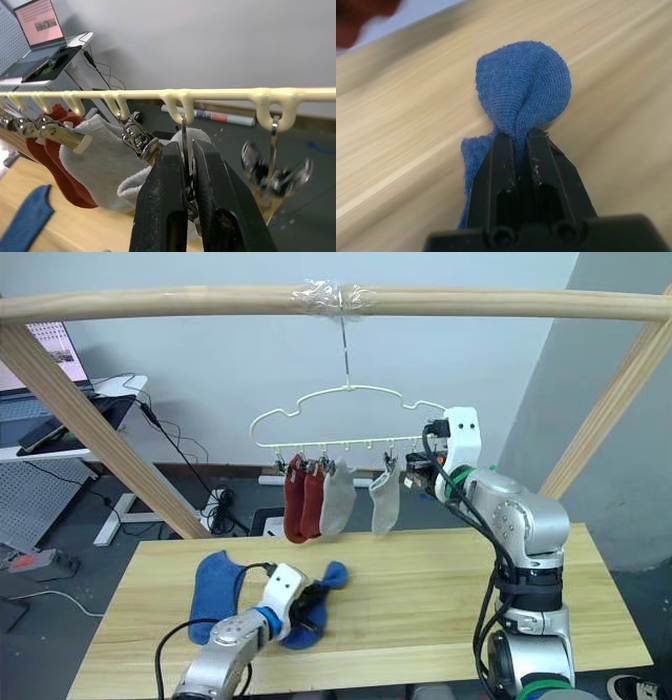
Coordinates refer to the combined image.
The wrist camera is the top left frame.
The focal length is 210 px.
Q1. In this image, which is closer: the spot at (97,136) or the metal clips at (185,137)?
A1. The metal clips at (185,137) is in front.

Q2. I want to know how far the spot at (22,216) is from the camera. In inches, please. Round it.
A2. It's roughly 16 inches from the lens.

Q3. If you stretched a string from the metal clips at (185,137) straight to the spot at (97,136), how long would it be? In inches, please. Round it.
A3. I'd say 4 inches.

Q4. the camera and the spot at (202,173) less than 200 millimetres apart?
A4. Yes.

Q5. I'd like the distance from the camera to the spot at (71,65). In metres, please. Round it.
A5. Maybe 1.04 metres.

